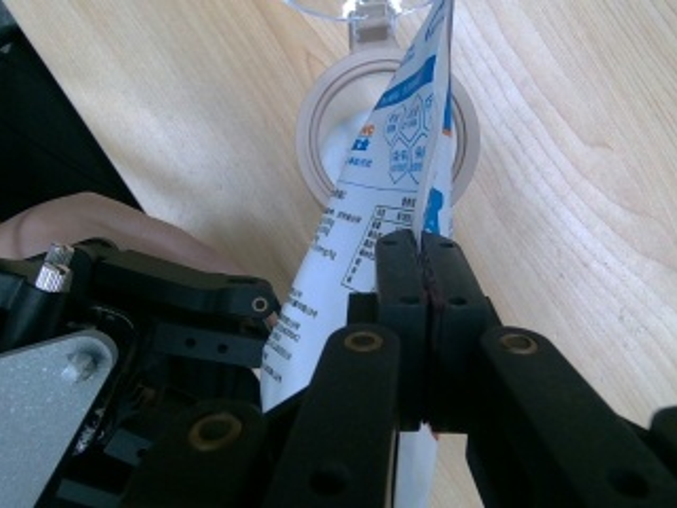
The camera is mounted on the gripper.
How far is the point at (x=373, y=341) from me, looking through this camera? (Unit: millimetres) Roughly 74 millimetres.
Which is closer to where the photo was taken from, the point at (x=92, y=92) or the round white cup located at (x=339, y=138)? The round white cup located at (x=339, y=138), it seems.
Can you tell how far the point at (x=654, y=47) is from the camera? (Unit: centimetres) Roughly 27.6 centimetres.
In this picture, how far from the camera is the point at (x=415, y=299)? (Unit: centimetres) Maybe 8.1 centimetres.
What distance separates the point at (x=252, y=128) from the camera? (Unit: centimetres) 29.4 centimetres, roughly.
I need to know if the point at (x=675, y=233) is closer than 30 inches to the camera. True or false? true
